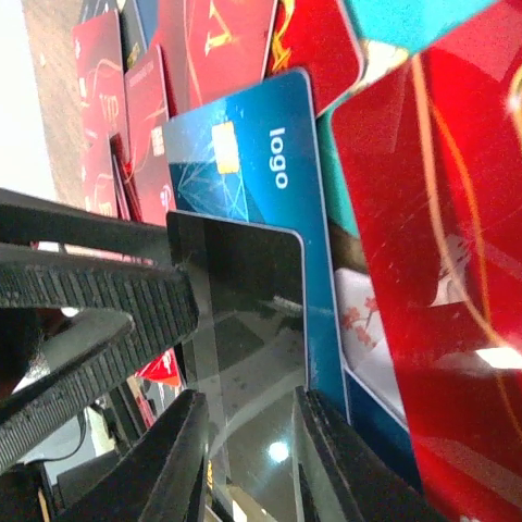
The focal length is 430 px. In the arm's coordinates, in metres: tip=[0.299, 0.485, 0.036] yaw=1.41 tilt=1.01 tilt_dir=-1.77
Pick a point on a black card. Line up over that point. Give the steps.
Black card: at (245, 356)
Where the gripper would land: (287, 398)
Gap right in the image ≈ -0.017 m
Gap up in the image ≈ 0.002 m
Image right, in the arm's axes = (cos(yaw), sin(yaw)) = (cos(1.41), sin(1.41)) = (0.160, 0.987)
Image up, in the arm's axes = (-sin(yaw), cos(yaw)) = (-0.987, 0.160)
Move = gap right × image right + gap up × image up = -0.017 × (0.160, 0.987) + 0.002 × (-0.987, 0.160) = (-0.005, -0.016) m
Target = tip + move = (0.299, 0.485) + (-0.005, -0.016) = (0.294, 0.469) m
Distance to move = √((-0.005)² + (-0.016)²) = 0.017 m
Already lined up (within 0.02 m)? 0.017 < 0.02, so yes
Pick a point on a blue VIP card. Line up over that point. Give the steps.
Blue VIP card: at (243, 157)
Where the gripper would land: (287, 398)
Gap right in the image ≈ -0.020 m
Gap up in the image ≈ 0.054 m
Image right, in the arm's axes = (cos(yaw), sin(yaw)) = (cos(1.41), sin(1.41)) = (0.160, 0.987)
Image up, in the arm's axes = (-sin(yaw), cos(yaw)) = (-0.987, 0.160)
Move = gap right × image right + gap up × image up = -0.020 × (0.160, 0.987) + 0.054 × (-0.987, 0.160) = (-0.056, -0.011) m
Target = tip + move = (0.299, 0.485) + (-0.056, -0.011) = (0.243, 0.474) m
Distance to move = √((-0.056)² + (-0.011)²) = 0.057 m
Already lined up (within 0.02 m)? 0.057 ≥ 0.02, so no
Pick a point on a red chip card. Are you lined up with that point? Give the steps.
Red chip card: at (315, 40)
Where the gripper would land: (287, 398)
Gap right in the image ≈ -0.001 m
Gap up in the image ≈ 0.076 m
Image right, in the arm's axes = (cos(yaw), sin(yaw)) = (cos(1.41), sin(1.41)) = (0.160, 0.987)
Image up, in the arm's axes = (-sin(yaw), cos(yaw)) = (-0.987, 0.160)
Move = gap right × image right + gap up × image up = -0.001 × (0.160, 0.987) + 0.076 × (-0.987, 0.160) = (-0.075, 0.011) m
Target = tip + move = (0.299, 0.485) + (-0.075, 0.011) = (0.224, 0.496) m
Distance to move = √((-0.075)² + 0.011²) = 0.076 m
Lined up (within 0.02 m)? 0.076 ≥ 0.02, so no
